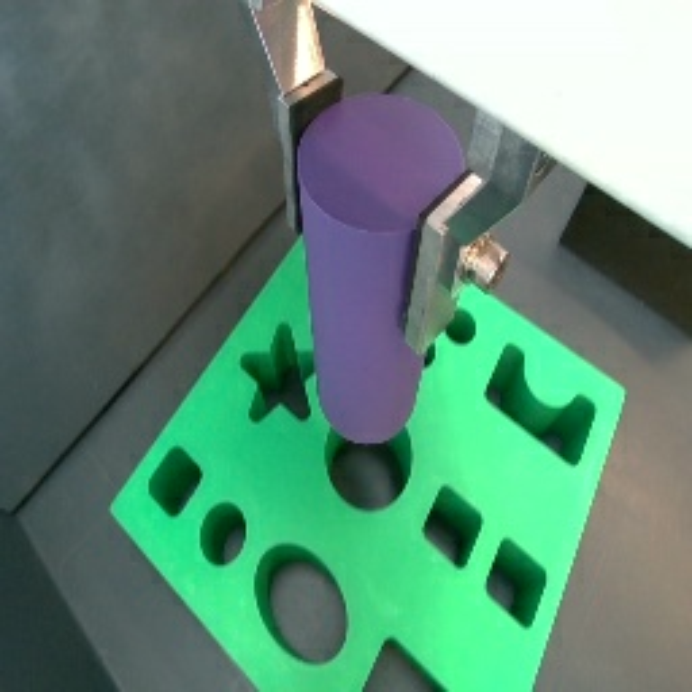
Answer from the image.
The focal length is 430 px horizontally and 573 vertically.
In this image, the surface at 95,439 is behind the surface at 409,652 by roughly 9.6 centimetres.
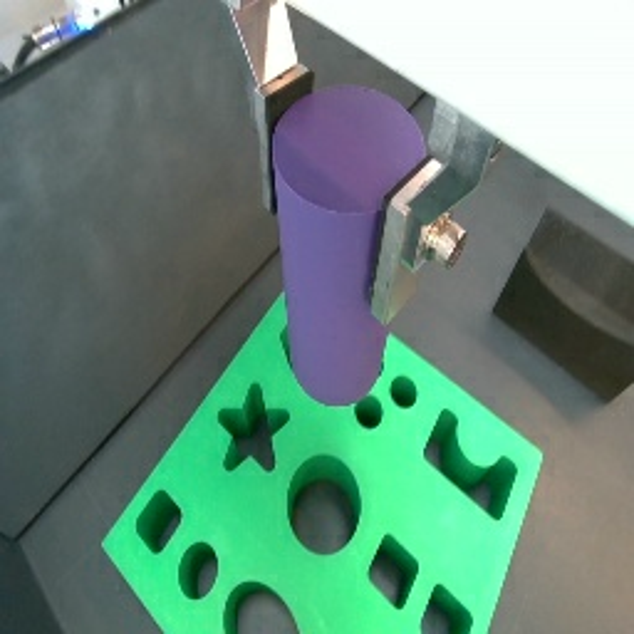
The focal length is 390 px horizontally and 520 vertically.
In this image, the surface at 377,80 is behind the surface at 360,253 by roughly 36.5 centimetres.
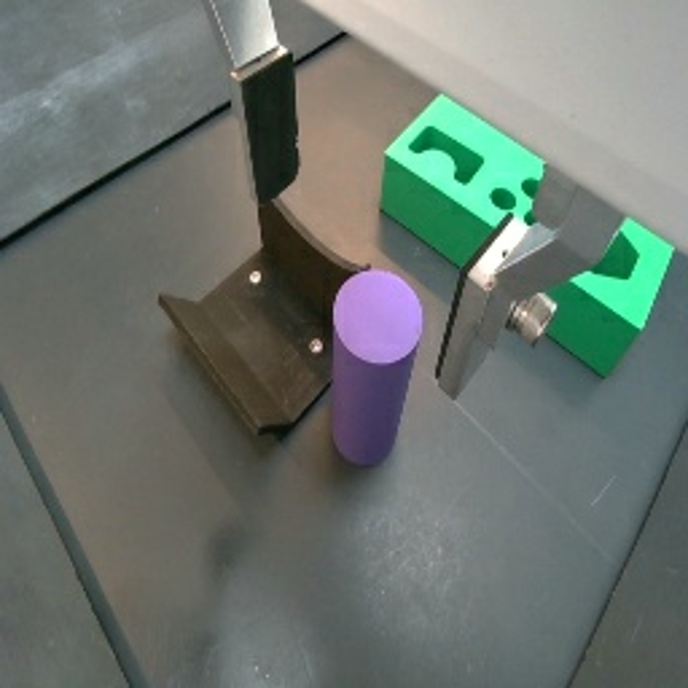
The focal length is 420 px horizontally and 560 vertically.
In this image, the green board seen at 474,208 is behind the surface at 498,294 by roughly 23.7 centimetres.
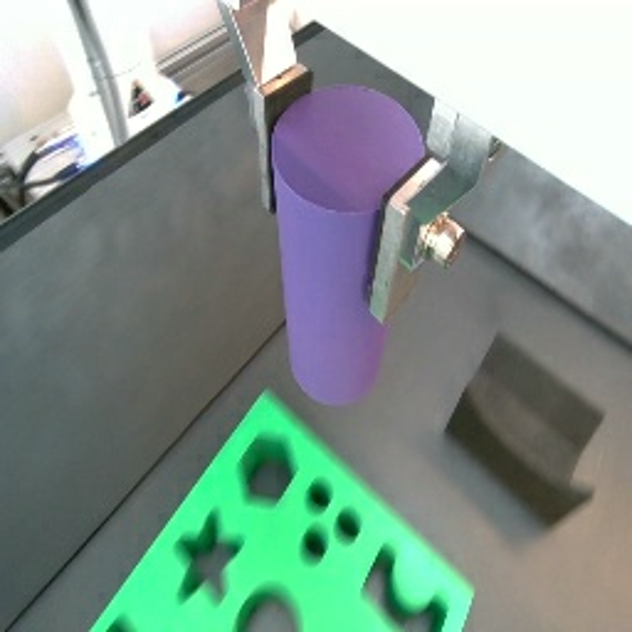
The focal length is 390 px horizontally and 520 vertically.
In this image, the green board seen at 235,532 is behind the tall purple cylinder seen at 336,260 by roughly 20.2 centimetres.
